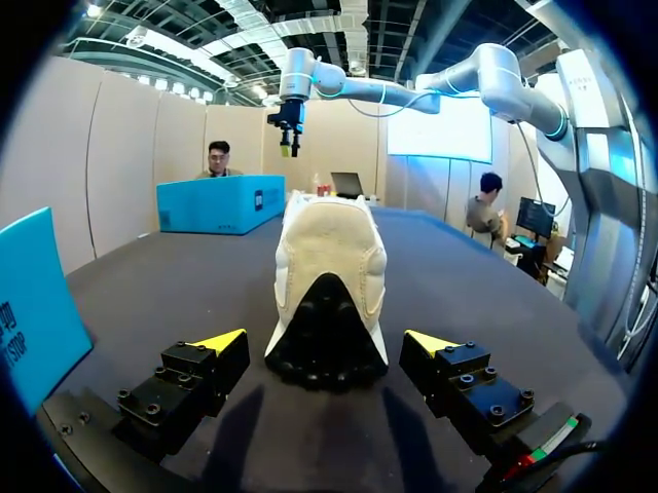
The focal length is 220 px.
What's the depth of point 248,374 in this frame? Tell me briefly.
The depth of point 248,374 is 136 millimeters.

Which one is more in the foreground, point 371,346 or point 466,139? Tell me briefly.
Comparing how far point 371,346 and point 466,139 are from the camera, the nearer is point 371,346.

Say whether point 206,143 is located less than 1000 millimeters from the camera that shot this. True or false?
false

